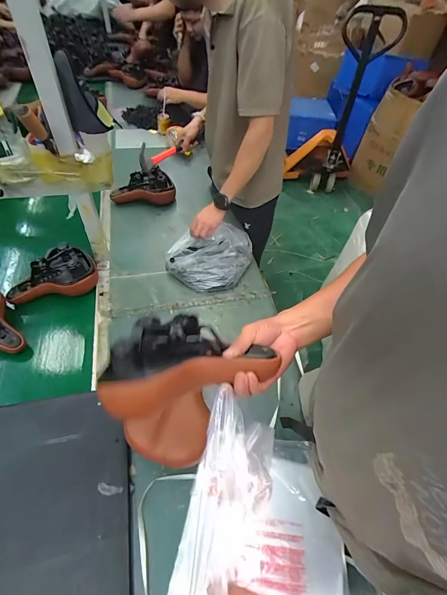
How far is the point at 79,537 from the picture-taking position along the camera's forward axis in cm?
56.8

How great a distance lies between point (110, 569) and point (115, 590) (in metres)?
0.031

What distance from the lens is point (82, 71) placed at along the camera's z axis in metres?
2.255

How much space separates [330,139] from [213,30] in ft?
5.733

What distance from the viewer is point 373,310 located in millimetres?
271

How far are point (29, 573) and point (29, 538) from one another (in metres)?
0.050

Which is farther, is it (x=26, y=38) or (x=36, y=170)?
(x=36, y=170)

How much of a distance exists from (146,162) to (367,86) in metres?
1.774

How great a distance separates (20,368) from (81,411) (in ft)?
0.827

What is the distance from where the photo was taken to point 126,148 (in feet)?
4.869

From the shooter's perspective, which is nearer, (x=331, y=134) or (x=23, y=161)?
(x=23, y=161)

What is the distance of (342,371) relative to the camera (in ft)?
1.037

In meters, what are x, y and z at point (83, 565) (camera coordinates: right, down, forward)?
(-0.249, 0.477, 0.546)

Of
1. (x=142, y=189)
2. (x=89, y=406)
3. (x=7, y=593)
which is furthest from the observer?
(x=142, y=189)

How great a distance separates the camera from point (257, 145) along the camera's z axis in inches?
34.51

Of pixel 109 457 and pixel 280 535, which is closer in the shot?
pixel 280 535

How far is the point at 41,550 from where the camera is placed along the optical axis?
0.550 metres

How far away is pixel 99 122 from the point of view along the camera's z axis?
72.4 cm

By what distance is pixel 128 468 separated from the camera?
2.166 ft

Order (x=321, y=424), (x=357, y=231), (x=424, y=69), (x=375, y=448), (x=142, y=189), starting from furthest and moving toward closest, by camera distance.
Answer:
(x=424, y=69) > (x=357, y=231) > (x=142, y=189) > (x=321, y=424) > (x=375, y=448)

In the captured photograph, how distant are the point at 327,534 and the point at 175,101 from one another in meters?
2.018

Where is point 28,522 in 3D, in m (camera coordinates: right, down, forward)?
(-0.362, 0.418, 0.571)

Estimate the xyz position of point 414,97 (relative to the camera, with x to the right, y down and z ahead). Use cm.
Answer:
(125.0, -130.7, 200.8)
